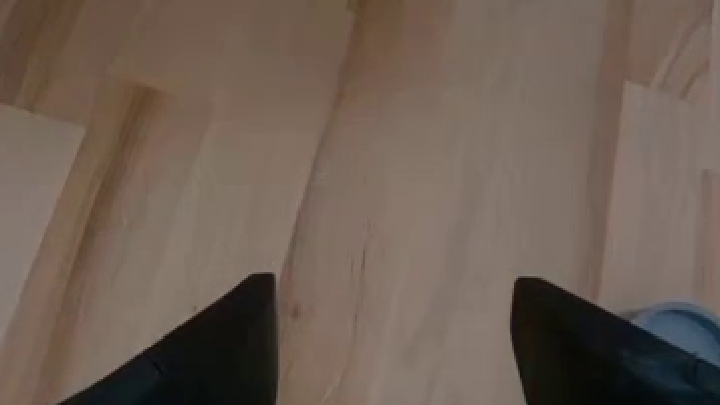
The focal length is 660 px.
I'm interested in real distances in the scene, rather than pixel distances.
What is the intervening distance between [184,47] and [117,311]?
0.379 feet

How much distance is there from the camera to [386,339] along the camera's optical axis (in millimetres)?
269

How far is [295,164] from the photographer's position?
28.0 cm

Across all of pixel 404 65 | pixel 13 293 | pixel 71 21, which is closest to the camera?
pixel 13 293

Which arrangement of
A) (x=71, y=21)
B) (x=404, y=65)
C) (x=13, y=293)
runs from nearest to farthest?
1. (x=13, y=293)
2. (x=71, y=21)
3. (x=404, y=65)

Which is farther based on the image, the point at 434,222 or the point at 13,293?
the point at 434,222

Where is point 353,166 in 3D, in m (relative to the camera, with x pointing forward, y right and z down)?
(0.285, -0.003, -0.016)

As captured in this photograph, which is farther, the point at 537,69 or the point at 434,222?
the point at 537,69

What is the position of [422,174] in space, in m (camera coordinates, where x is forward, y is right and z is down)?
(0.291, 0.028, -0.012)

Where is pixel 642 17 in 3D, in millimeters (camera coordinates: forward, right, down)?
(340, 147, -97)

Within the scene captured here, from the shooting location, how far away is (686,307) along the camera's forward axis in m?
0.267

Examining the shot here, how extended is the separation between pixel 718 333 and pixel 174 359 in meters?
0.259

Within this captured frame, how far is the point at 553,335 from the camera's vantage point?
0.296 ft

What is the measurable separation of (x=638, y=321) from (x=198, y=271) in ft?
0.580

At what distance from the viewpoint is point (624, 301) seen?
296mm

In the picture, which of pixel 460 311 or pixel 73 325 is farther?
pixel 460 311

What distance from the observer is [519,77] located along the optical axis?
1.033 ft

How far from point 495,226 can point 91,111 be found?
179 mm

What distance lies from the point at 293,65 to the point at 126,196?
92 mm

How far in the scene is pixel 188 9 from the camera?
28.7cm

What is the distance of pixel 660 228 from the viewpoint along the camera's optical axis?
0.310 meters

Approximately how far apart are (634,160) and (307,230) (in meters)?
0.163

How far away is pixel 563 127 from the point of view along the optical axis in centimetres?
31.3
